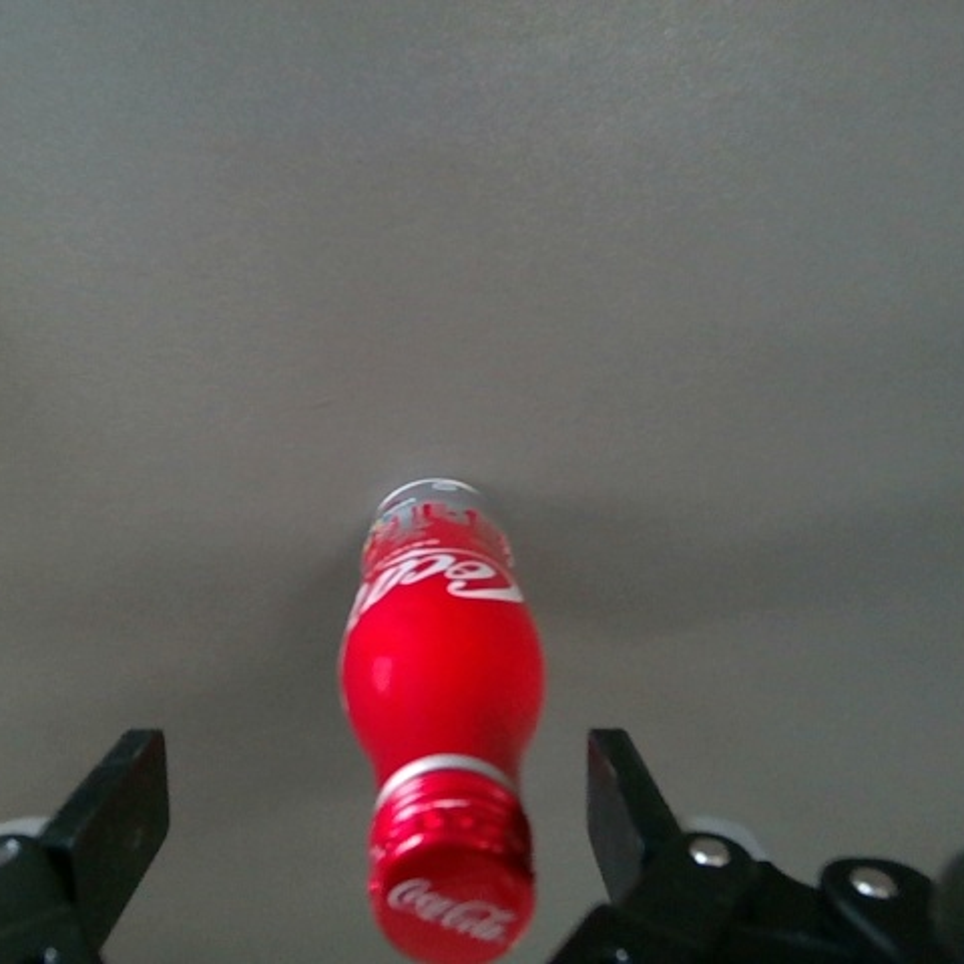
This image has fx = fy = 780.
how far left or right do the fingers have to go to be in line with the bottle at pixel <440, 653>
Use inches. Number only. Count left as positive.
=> -0.6
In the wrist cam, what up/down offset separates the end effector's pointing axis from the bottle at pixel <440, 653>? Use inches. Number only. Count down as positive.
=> -0.7
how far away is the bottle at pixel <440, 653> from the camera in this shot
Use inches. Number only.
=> 6.3
